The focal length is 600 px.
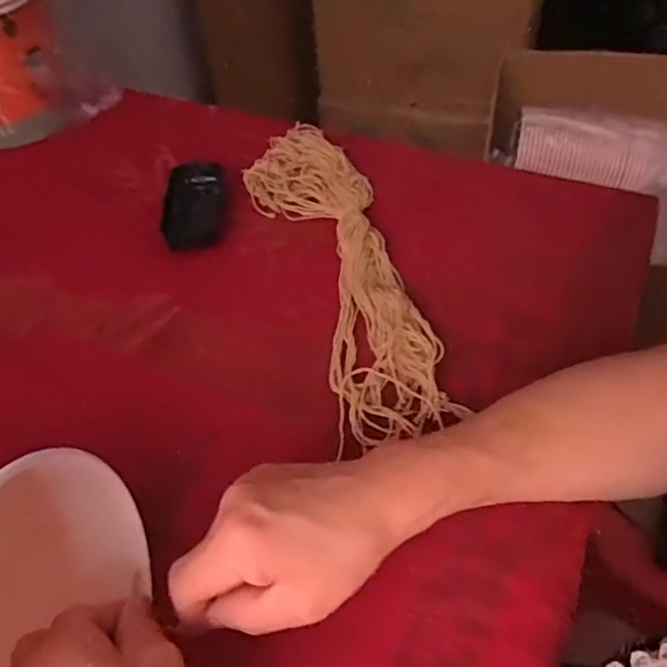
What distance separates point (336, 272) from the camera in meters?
0.511

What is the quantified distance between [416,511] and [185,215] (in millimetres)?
388

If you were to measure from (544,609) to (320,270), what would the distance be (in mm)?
313

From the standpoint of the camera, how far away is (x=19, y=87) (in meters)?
0.642

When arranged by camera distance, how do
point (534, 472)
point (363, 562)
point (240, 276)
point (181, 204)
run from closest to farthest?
point (363, 562), point (534, 472), point (240, 276), point (181, 204)

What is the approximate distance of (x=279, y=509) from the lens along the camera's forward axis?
27.9cm

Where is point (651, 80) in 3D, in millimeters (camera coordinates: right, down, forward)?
(608, -482, 1150)

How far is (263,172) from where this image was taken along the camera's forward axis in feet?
2.001

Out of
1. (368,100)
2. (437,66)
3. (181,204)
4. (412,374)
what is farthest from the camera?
(368,100)

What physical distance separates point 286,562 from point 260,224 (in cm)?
36.9

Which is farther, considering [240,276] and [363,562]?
[240,276]

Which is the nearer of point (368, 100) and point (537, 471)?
point (537, 471)

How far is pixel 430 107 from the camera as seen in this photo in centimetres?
142.6

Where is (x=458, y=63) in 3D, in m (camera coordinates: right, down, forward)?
(0.263, -0.565, 1.269)

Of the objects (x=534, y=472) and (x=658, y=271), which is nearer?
(x=534, y=472)

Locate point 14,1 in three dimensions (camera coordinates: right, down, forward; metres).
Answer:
(-0.304, -0.316, 0.583)

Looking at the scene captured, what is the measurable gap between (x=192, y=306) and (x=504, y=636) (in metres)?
0.338

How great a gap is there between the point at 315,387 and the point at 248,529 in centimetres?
17.5

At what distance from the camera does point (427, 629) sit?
31.7 cm

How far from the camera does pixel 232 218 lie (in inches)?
22.81

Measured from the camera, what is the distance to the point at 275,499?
284 millimetres

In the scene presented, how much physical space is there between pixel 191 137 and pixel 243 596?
1.691ft

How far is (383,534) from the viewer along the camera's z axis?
28.5 centimetres
